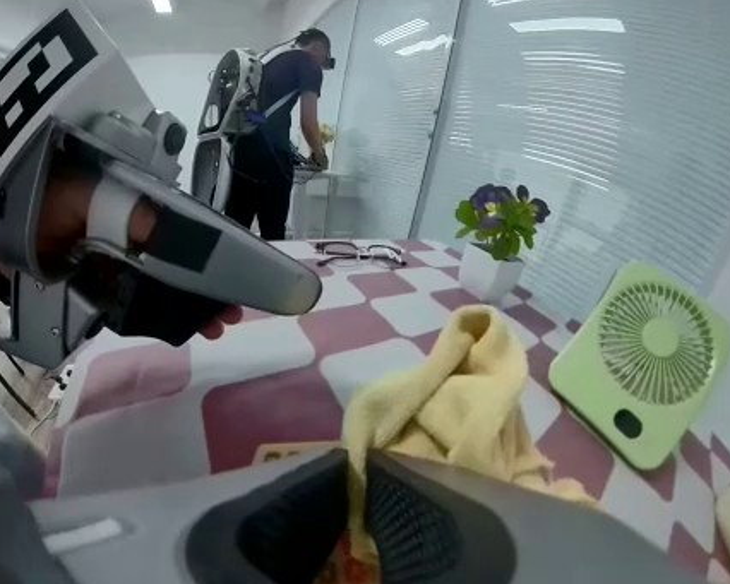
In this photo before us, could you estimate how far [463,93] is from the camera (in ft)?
2.913

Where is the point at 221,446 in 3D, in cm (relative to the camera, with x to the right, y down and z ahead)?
(-7.8, 8.3, 11.4)

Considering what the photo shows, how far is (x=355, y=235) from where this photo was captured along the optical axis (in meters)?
1.751

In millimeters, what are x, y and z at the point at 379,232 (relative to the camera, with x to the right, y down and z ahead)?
(86, -353, 1508)

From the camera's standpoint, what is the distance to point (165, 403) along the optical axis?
0.414 ft

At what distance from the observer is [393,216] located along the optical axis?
54.13 inches

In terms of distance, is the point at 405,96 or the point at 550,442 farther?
the point at 405,96

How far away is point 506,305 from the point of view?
0.346 meters

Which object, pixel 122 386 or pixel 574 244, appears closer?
pixel 122 386

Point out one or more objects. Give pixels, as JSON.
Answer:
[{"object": "soft yellow cloth", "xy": [468, 382]}]

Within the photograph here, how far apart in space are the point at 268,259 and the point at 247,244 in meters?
0.010

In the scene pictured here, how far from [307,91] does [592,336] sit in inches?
45.67

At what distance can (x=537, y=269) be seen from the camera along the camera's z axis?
0.730m

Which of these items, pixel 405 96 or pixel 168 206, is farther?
pixel 405 96

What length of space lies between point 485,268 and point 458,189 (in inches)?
31.92

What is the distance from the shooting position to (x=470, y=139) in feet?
2.968

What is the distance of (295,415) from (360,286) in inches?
7.66

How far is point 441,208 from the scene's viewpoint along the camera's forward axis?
1.084m
